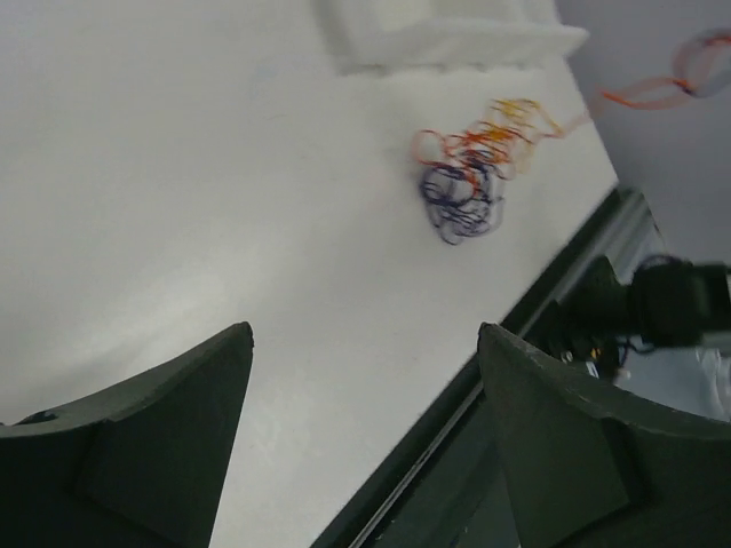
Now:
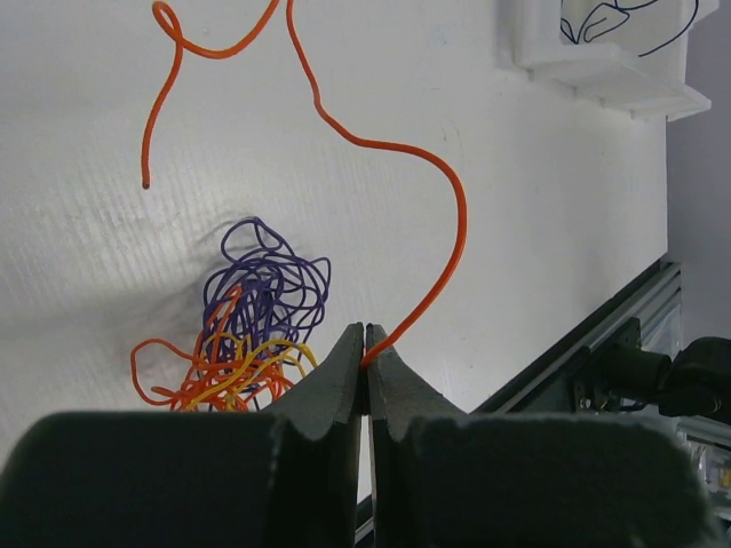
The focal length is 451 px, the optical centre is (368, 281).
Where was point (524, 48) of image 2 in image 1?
[356, 49]
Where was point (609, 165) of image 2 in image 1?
[511, 121]
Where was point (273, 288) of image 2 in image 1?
moved
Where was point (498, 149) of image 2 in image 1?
[370, 147]
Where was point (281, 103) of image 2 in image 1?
[110, 183]
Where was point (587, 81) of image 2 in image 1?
[443, 54]
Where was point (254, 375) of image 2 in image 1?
hidden
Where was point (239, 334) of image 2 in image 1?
hidden
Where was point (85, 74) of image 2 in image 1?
out of view
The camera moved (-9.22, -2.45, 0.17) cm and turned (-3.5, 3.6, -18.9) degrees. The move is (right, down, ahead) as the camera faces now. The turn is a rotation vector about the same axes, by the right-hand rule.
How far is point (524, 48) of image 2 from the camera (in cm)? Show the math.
Same point in image 1: (356, 49)
Lens distortion: small
Corrected for the turn = (356, 49) rotated by (3.5, -3.6, 18.9) degrees = (410, 18)
Parallax in x = 410 - 524 = -114 px
Pixels from centre = 410 - 368 = 42 px
Depth = (focal length * move right - pixels from centre * move ahead) / parallax = (451 * (-9.22) - 42 * 0.17) / (-114) = (-4158.22 - 7.14) / (-114) = -4165.36 / (-114) = 36.5 cm
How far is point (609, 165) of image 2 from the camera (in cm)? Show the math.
Same point in image 1: (511, 121)
Lens distortion: small
Corrected for the turn = (511, 121) rotated by (3.5, -3.6, 18.9) degrees = (532, 144)
Parallax in x = 532 - 609 = -77 px
Pixels from centre = 532 - 368 = 164 px
Depth = (focal length * move right - pixels from centre * move ahead) / parallax = (451 * (-9.22) - 164 * 0.17) / (-77) = (-4158.22 - 27.88) / (-77) = -4186.1 / (-77) = 54.4 cm
